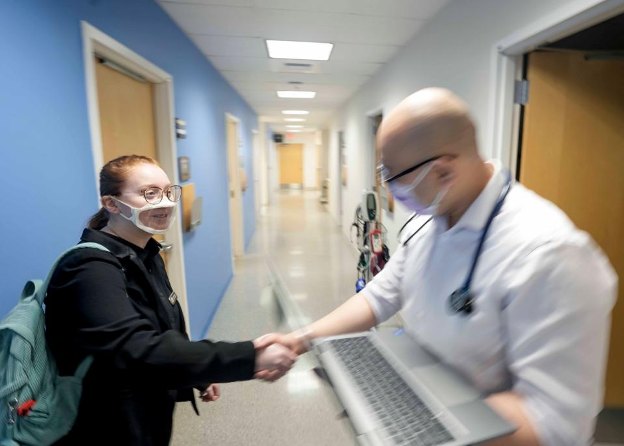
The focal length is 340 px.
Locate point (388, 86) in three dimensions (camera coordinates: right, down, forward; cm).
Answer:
(85, -152, 380)

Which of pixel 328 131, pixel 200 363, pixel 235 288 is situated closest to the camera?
pixel 200 363

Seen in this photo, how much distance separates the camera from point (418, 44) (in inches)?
114

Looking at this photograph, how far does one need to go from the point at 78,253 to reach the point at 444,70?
99.1 inches

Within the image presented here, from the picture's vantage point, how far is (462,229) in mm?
804

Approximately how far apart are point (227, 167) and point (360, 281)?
2228 mm

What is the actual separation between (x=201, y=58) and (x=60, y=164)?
244cm

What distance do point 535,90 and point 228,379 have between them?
1.99m

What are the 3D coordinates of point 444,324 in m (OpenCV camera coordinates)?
(0.31, 0.24, 0.80)

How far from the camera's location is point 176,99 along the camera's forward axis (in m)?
2.52

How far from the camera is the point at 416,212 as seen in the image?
92 cm

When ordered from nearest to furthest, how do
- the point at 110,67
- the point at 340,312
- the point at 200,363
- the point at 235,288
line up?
the point at 200,363 → the point at 340,312 → the point at 110,67 → the point at 235,288

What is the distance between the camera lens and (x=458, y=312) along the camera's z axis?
2.53 ft

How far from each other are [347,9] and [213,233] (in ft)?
7.70

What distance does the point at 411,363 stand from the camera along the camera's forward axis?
2.54 feet

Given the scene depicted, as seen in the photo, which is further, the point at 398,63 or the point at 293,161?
the point at 293,161

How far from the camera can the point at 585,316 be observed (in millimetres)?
615

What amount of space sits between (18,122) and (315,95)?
16.7 feet

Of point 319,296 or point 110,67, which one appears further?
point 319,296

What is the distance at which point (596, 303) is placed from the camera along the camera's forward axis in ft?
2.04

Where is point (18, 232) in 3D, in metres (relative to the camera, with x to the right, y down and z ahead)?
(-0.91, 0.03, 1.05)

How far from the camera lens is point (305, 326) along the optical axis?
1.21m

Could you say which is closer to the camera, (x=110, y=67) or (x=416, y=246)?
(x=416, y=246)
